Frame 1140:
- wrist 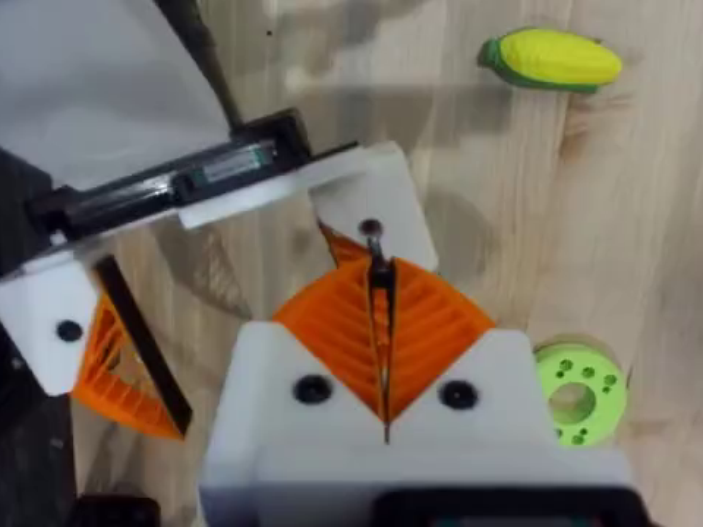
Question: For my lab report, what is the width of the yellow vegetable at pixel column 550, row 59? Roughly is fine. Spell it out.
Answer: Thirty-five millimetres

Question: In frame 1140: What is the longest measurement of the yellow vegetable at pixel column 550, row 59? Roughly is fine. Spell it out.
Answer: Eighty-nine millimetres

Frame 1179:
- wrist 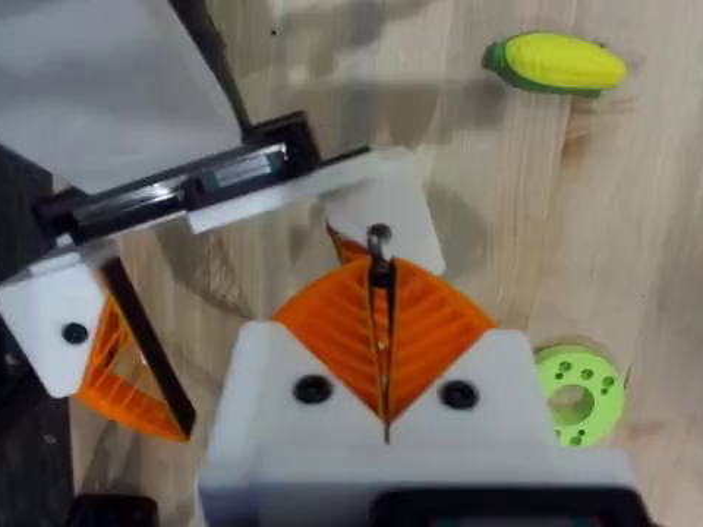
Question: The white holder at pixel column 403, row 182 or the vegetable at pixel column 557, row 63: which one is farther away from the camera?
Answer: The vegetable

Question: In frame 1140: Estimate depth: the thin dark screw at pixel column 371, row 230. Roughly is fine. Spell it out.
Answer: Two hundred fifteen millimetres

